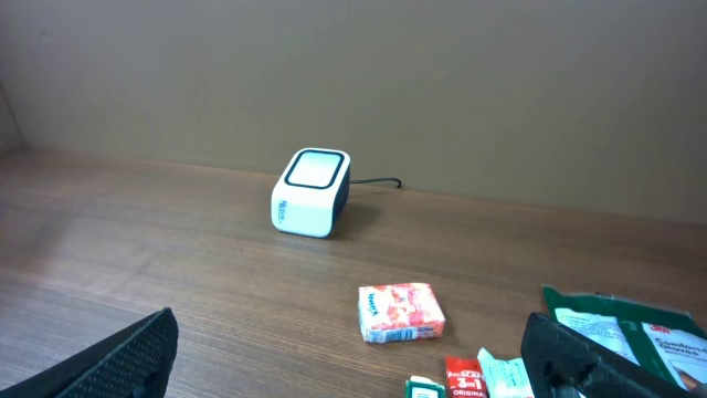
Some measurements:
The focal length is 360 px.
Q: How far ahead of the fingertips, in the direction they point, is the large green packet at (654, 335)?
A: 17.1 centimetres.
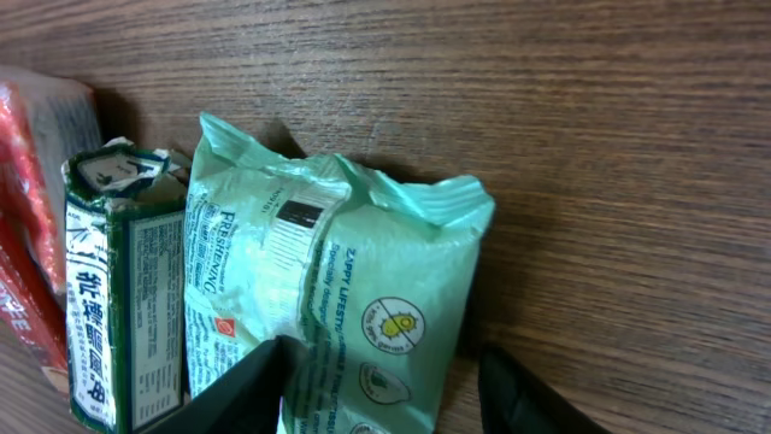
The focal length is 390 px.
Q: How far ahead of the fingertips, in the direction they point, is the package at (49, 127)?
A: 5.2 centimetres.
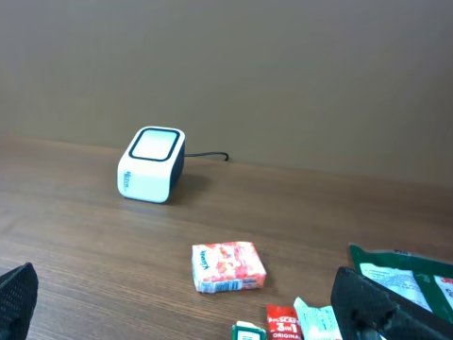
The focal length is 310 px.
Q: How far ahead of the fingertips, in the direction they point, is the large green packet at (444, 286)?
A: 17.1 centimetres.
